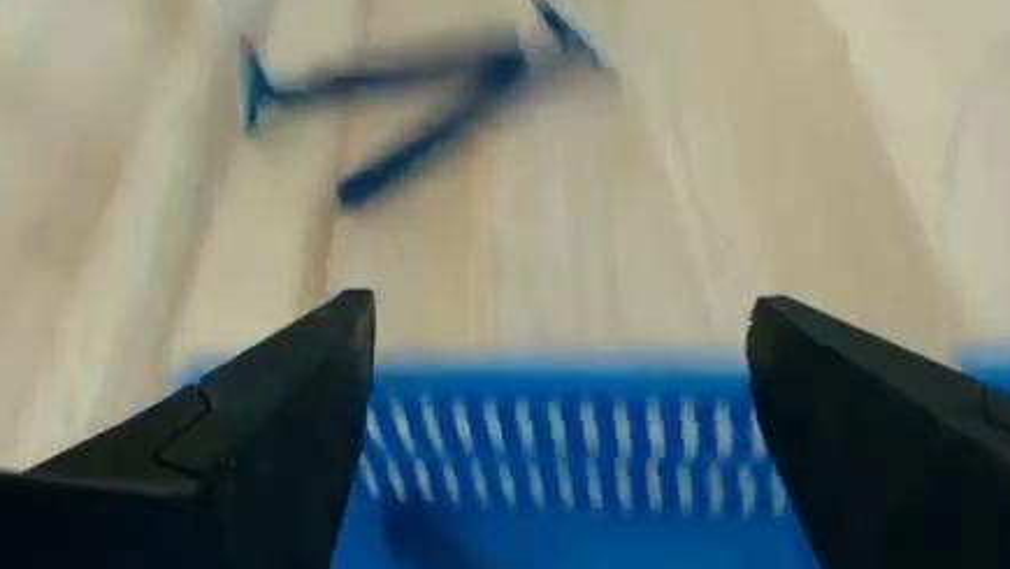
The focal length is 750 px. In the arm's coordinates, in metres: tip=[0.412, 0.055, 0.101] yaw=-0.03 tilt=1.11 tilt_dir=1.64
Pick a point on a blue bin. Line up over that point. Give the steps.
Blue bin: pixel (579, 474)
Spot straight below the gripper: (604, 545)
Offset right in the image ≈ -0.003 m
Offset up in the image ≈ 0.010 m
Image right, in the arm's axes = (cos(yaw), sin(yaw)) = (cos(-0.03), sin(-0.03)) = (1.000, -0.030)
Image up, in the arm's axes = (-sin(yaw), cos(yaw)) = (0.030, 1.000)
Move = offset right × image right + offset up × image up = -0.003 × (1.000, -0.030) + 0.010 × (0.030, 1.000) = (-0.003, 0.010) m
New position = tip + move = (0.412, 0.055) + (-0.003, 0.010) = (0.409, 0.065) m
Distance to move = √((-0.003)² + 0.010²) = 0.010 m
Lined up before moving (within 0.02 m)? 0.010 < 0.02, so yes
